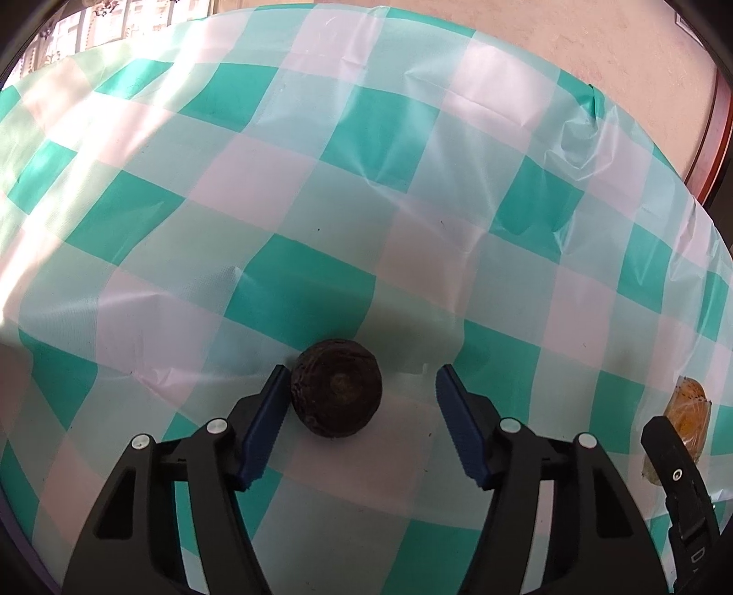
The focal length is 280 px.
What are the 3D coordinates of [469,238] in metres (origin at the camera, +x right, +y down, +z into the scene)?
(0.063, -0.038, 0.161)

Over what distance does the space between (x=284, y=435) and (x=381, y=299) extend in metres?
0.079

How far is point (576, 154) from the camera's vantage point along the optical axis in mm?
122

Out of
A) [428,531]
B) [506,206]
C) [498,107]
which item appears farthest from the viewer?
[506,206]

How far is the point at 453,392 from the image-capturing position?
0.097m

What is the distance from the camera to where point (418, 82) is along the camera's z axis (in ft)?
0.411

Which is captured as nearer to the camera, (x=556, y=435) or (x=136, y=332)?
(x=136, y=332)

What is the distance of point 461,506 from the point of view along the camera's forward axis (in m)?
0.098

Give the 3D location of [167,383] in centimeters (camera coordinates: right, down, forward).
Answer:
(-9.3, 3.9, 10.5)

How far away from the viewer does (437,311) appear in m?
0.150

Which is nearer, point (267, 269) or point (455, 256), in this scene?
point (267, 269)

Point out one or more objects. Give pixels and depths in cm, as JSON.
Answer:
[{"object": "checked tablecloth", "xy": [320, 206], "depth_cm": 14.8}, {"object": "dark round fruit", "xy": [336, 394], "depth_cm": 9.8}]

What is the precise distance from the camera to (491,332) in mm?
154

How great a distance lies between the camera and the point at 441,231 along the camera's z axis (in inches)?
6.27

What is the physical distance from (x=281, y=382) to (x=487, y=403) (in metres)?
0.075

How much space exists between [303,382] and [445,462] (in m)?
0.076

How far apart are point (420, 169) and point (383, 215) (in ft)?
0.117

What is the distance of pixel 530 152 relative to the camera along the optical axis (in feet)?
0.429
